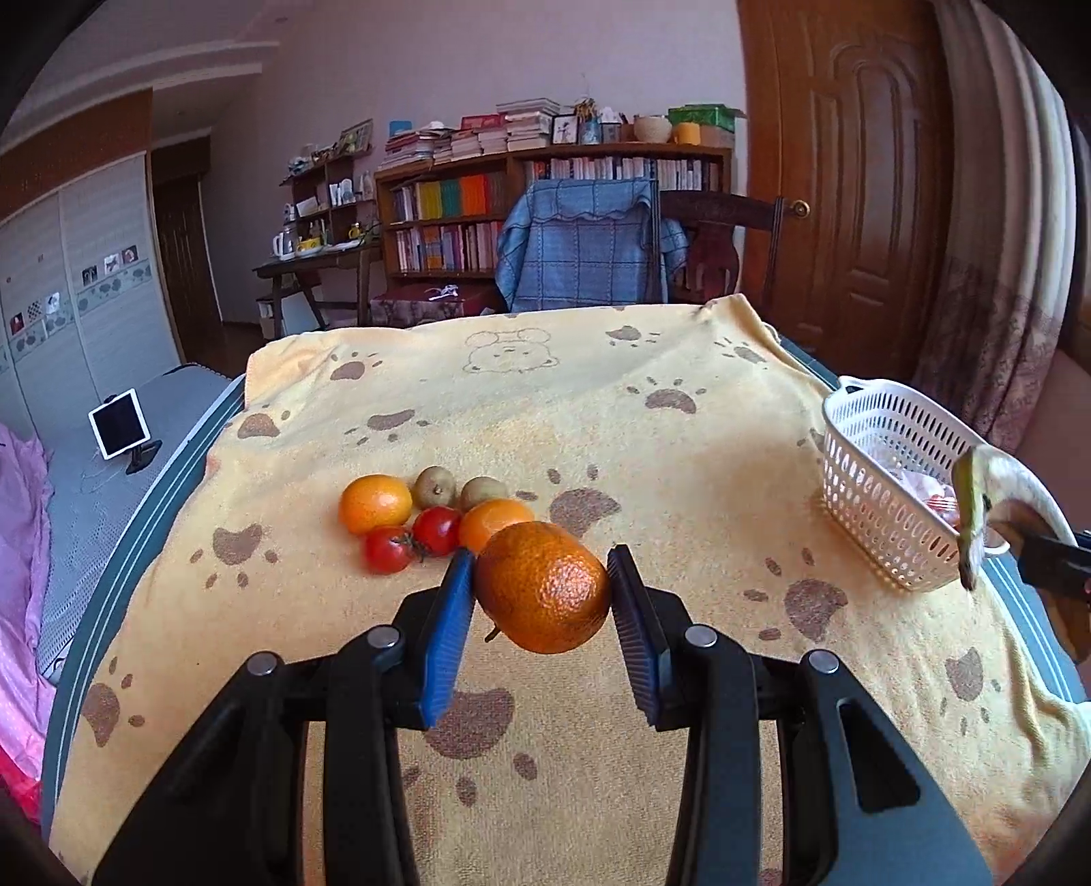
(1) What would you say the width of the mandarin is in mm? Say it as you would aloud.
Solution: thirty-nine millimetres
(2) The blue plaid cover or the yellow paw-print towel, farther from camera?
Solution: the blue plaid cover
